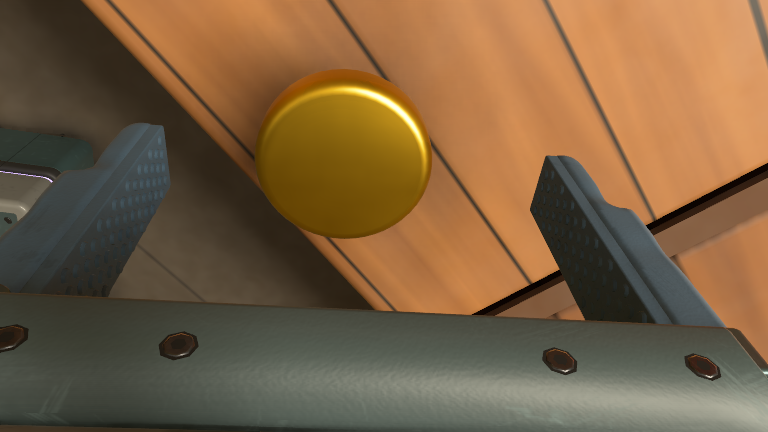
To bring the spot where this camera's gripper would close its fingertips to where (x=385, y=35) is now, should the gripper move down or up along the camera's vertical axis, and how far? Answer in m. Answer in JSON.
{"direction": "up", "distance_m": 0.049}

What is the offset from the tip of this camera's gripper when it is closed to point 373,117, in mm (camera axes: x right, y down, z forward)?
(5, -15, -4)

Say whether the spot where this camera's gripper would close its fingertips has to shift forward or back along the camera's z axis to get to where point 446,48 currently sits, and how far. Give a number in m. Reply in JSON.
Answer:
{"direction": "forward", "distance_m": 0.030}

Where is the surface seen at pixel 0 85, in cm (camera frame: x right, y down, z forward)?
(-67.6, -23.0, 95.6)

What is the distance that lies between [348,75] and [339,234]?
0.053 meters

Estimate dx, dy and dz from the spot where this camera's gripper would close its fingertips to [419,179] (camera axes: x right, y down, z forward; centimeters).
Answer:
(1.9, 0.2, 0.8)

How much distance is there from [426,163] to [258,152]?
0.052 metres

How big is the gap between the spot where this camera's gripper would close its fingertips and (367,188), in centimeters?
1.1

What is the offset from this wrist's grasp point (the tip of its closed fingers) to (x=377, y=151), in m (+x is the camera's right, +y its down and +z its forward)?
(0.006, -0.006, 0.002)

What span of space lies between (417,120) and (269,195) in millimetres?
53

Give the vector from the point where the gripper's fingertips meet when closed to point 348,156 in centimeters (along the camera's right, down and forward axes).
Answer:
(-0.3, -0.4, 0.3)

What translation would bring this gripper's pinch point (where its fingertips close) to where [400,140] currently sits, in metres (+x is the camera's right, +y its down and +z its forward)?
(0.013, -0.009, 0.001)

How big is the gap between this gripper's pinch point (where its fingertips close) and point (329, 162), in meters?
0.010

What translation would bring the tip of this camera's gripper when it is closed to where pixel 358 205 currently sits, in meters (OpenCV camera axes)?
(-0.001, 0.011, 0.012)

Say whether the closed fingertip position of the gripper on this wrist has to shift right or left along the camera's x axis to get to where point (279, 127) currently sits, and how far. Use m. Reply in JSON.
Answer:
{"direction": "left", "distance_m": 0.023}

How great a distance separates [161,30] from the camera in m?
0.187

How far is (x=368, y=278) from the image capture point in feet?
0.814

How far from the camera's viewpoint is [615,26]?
0.191 metres

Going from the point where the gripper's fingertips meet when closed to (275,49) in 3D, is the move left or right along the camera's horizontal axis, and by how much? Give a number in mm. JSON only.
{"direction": "left", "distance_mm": 31}

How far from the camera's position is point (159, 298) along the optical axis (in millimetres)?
1227
